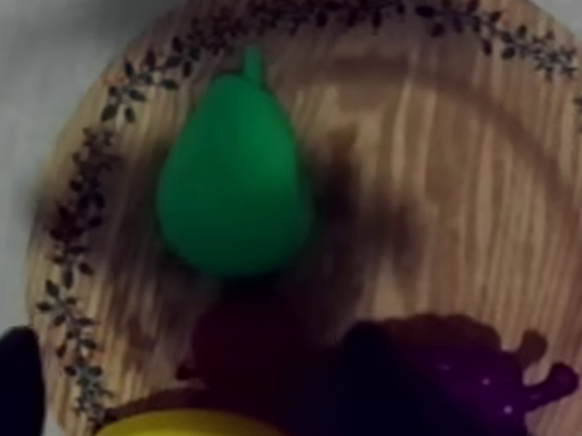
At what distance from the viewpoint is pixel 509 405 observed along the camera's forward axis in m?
0.26

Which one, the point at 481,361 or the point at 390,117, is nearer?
the point at 481,361

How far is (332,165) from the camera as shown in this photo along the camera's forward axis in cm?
29.9

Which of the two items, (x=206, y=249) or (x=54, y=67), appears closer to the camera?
(x=206, y=249)

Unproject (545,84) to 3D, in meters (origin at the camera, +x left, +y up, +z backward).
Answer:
(-0.116, 0.059, -0.283)

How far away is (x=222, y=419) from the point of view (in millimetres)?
282

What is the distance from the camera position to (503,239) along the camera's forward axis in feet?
0.97

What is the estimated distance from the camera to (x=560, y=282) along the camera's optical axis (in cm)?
29.5

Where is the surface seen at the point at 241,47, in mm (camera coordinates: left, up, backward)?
(22, 76, -290)

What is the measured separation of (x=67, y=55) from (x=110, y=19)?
0.090 ft

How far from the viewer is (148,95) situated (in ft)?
0.96

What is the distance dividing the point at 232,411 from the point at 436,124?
156 mm

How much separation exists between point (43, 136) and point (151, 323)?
0.343ft

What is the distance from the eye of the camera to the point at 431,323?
0.29 metres

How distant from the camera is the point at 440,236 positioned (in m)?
0.30

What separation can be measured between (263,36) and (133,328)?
0.481 ft

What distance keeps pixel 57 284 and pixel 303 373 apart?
0.12 meters

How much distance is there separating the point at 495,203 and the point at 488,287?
0.04m

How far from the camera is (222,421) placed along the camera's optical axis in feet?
0.92

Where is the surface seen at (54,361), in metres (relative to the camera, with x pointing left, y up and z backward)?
(0.112, -0.070, -0.301)

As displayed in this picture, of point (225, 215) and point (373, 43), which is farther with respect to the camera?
point (373, 43)
